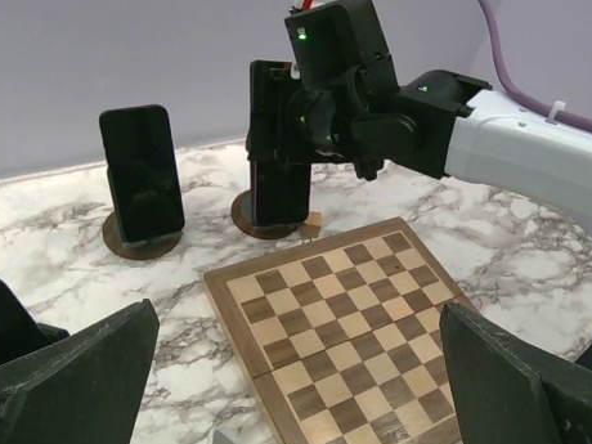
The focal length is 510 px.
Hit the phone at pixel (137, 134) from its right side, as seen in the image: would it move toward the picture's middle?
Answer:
no
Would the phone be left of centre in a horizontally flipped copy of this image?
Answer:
no
